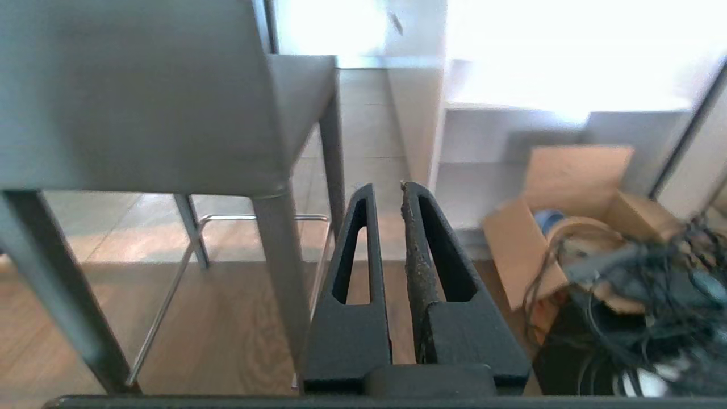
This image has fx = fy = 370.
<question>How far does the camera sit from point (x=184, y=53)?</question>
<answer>0.30 meters or so.</answer>
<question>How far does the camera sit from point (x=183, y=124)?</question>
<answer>0.34 meters or so.</answer>
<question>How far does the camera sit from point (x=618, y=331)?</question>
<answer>0.54 meters or so.</answer>
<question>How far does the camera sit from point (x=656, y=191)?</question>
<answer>0.92 meters or so.</answer>
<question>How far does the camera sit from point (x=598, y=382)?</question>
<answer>0.52 meters or so.</answer>
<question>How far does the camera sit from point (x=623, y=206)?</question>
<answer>0.89 meters or so.</answer>
